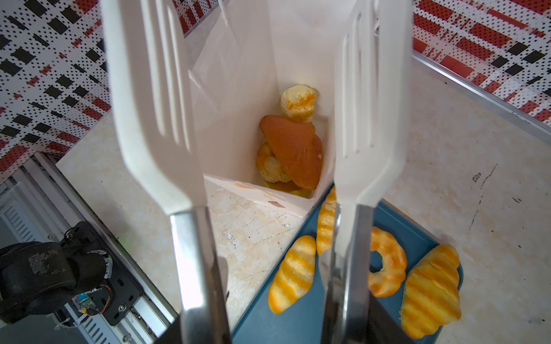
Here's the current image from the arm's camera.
wrist cam: the tray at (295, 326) above or below the jaws' center line, how far
Measure in cm. Number only. Use signs: + is down. 30
Find the left/right offset of the tray relative to the tips of the gripper. Measure in cm. Number only. Use signs: + is left. -3
How far is the tray beyond where the jaws currently end, along the gripper axis? Measure in cm. Number only. 12
